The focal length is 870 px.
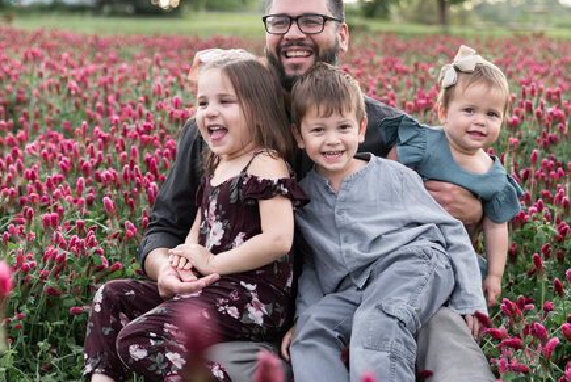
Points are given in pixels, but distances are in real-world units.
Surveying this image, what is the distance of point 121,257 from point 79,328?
45 cm

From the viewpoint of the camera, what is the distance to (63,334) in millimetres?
4604

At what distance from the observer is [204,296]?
388 centimetres

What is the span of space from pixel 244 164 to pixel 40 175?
195cm

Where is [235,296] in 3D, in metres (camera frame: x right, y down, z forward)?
(-0.22, 0.46, 3.90)

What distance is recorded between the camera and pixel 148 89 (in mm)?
8174

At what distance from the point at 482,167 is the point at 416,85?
155 inches

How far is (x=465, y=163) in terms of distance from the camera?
174 inches

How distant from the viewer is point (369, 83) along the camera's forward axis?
7.76 metres

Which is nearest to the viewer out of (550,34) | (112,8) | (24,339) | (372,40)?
(24,339)

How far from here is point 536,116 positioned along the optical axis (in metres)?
6.44

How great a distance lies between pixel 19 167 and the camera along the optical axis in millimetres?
5690

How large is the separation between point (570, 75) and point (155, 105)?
4493 mm

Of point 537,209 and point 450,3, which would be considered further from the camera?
point 450,3

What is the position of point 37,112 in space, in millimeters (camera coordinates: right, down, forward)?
(-2167, -694, 7797)

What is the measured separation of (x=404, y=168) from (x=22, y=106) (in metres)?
4.85

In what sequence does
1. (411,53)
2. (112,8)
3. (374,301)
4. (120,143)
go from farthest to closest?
(112,8), (411,53), (120,143), (374,301)

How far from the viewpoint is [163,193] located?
461 centimetres

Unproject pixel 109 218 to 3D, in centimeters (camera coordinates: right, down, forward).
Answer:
(-98, 15, 500)

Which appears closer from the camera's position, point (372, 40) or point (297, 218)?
point (297, 218)

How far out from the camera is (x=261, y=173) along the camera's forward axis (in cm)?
394

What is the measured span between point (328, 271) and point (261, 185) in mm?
539

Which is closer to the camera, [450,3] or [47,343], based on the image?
[47,343]
